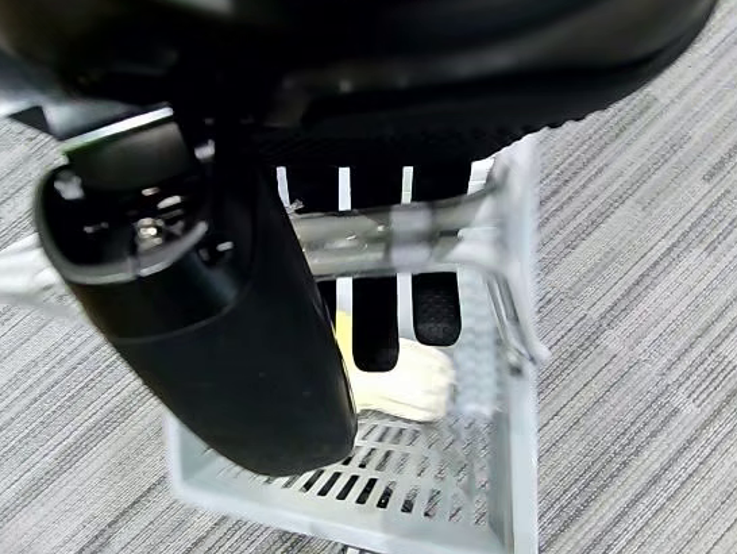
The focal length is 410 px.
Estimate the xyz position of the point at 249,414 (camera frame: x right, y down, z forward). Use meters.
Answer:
(-0.020, 0.023, 0.067)

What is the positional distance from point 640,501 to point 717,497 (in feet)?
0.310

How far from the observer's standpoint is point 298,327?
0.068 m

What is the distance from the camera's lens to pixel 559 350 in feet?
1.916

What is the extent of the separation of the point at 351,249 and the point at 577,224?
623mm

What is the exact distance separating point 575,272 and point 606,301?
5.8 centimetres

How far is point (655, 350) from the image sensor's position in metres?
0.579

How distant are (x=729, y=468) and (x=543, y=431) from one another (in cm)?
22.9

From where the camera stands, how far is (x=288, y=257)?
0.064 m

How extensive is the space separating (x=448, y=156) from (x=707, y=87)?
868 millimetres

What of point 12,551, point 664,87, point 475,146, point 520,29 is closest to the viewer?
point 520,29

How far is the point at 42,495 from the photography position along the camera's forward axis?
54.7 cm

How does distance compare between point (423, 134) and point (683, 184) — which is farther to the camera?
point (683, 184)

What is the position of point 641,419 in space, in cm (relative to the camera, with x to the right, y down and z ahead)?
(36.0, 18.9, 55.2)

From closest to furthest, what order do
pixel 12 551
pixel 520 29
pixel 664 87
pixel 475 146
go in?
pixel 520 29
pixel 475 146
pixel 12 551
pixel 664 87

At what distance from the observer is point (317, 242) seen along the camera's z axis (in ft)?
0.363

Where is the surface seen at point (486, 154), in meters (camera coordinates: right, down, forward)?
(0.023, -0.024, 0.082)

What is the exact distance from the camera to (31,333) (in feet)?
2.046

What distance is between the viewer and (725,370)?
22.31 inches

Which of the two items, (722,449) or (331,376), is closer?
(331,376)

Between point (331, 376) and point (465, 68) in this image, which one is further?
point (331, 376)

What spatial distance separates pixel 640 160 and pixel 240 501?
2.390ft

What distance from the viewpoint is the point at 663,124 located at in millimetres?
685
